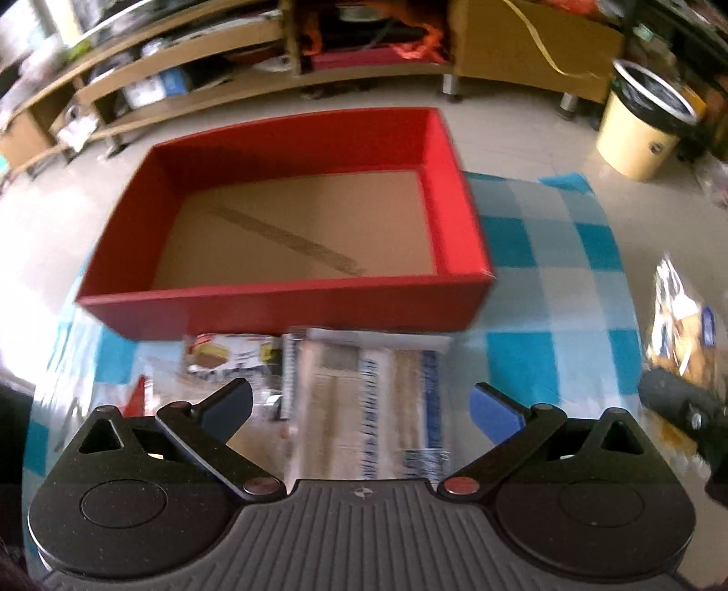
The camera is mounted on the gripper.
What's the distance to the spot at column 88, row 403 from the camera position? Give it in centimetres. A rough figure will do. Roughly 22 cm from the viewpoint.
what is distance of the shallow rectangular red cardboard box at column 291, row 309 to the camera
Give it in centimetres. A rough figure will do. The camera is 20 cm from the shallow rectangular red cardboard box at column 291, row 309.
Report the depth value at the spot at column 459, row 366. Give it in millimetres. 224 mm, roughly.
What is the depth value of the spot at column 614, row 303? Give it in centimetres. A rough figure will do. About 24 cm from the camera.
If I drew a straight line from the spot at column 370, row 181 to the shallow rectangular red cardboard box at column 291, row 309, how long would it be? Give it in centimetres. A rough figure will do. Best guess: 17 cm.
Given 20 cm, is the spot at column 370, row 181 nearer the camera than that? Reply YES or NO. NO
